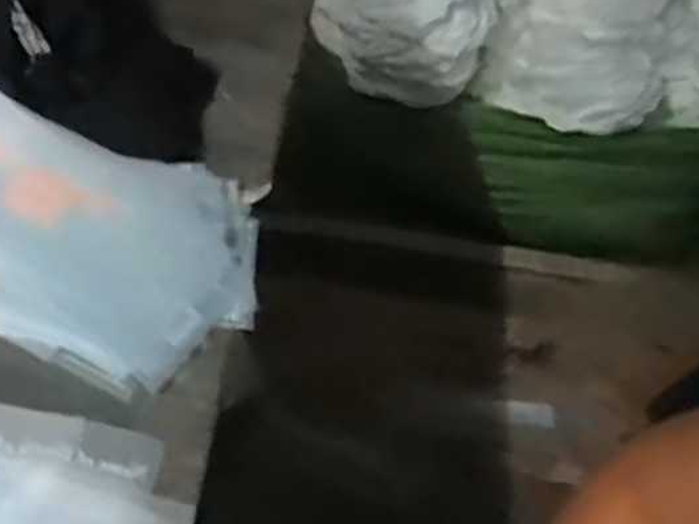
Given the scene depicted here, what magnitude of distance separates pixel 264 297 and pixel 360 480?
0.323 metres

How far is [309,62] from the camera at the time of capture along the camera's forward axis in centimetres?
152.1

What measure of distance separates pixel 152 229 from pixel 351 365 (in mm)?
843

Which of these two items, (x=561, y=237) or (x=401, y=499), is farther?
(x=561, y=237)

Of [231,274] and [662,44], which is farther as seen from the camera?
[662,44]

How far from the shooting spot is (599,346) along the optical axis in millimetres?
1704

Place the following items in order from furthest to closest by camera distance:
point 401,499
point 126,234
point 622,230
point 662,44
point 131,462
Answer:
1. point 622,230
2. point 662,44
3. point 401,499
4. point 126,234
5. point 131,462

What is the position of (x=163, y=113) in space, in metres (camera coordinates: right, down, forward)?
(-0.157, -0.126, 0.693)

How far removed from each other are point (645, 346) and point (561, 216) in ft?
0.971

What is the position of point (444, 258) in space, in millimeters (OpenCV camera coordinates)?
(185, -12, 1714)

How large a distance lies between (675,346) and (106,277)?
1.401 metres

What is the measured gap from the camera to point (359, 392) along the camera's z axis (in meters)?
1.417

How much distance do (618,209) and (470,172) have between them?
328 millimetres

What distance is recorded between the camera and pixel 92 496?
1.739 ft

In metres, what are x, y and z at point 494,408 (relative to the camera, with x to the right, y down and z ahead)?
(0.251, 0.253, 1.547)

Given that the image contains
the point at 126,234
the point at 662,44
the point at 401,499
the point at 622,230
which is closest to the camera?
the point at 126,234

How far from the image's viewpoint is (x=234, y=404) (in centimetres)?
130.6

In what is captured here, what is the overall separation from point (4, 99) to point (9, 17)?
0.065 meters

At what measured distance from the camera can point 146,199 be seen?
64.3 centimetres

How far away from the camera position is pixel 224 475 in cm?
125.5

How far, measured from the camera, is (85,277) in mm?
588

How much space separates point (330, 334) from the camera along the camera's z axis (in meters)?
1.433
